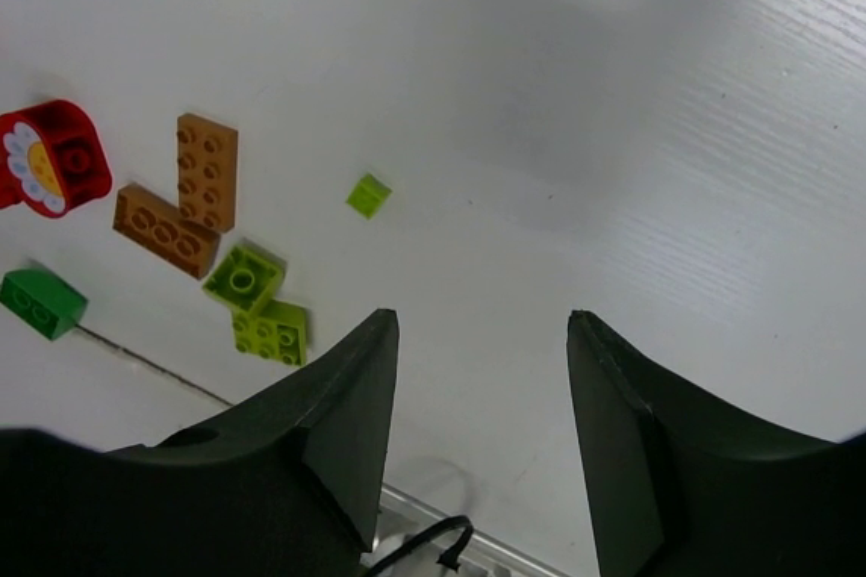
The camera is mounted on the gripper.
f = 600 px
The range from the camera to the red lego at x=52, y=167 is 32.9 cm.
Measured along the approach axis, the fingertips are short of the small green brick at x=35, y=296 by 15.3 cm.
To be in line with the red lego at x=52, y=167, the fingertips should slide 24.1 cm left.
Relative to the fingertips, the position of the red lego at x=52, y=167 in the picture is higher.
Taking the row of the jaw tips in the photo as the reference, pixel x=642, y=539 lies below it.
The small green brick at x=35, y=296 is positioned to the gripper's left.
